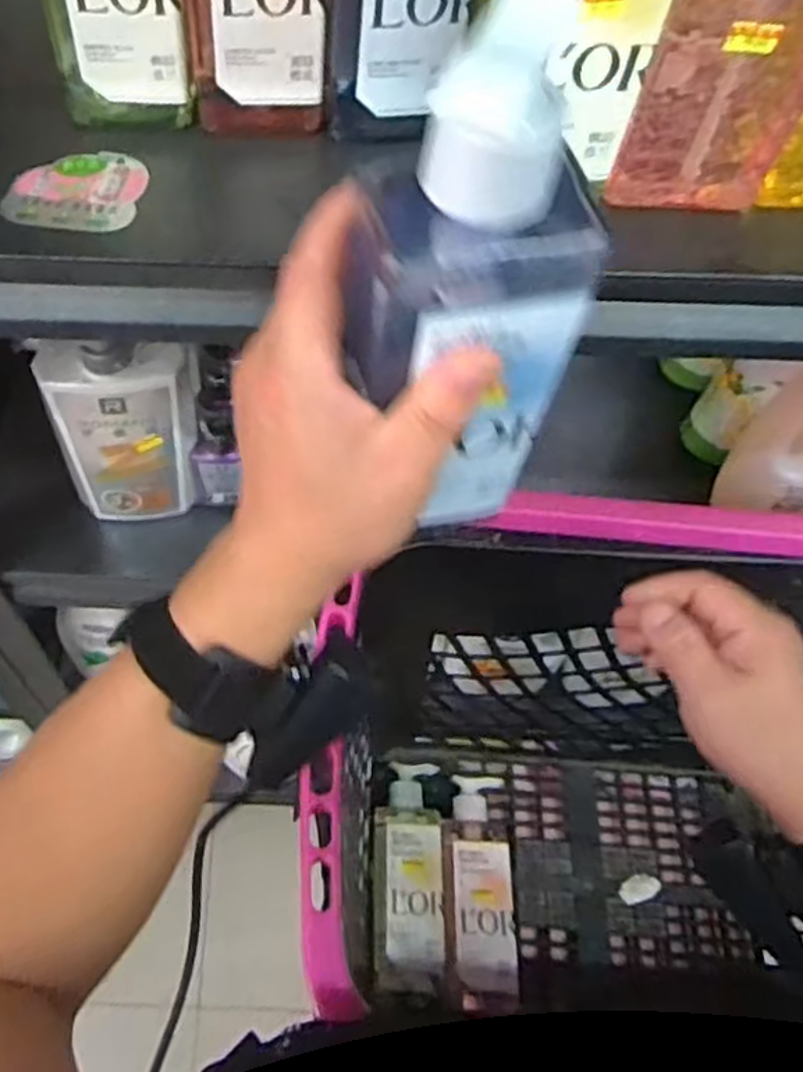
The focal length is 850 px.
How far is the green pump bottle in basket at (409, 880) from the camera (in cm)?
91.2
